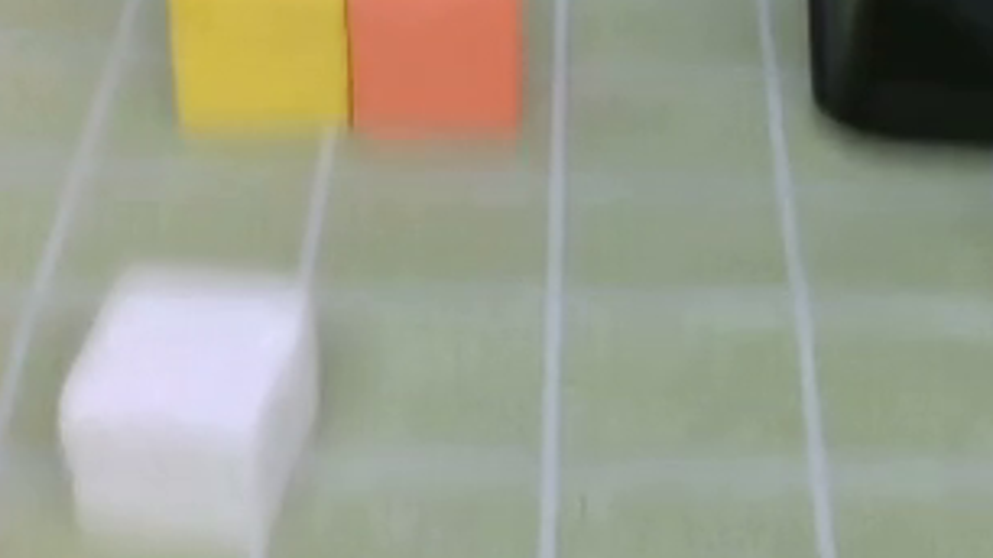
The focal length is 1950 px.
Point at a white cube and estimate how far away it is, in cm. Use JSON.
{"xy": [193, 384], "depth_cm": 29.8}
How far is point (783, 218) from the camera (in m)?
0.38
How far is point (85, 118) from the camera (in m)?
0.39
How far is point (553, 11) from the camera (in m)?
0.43
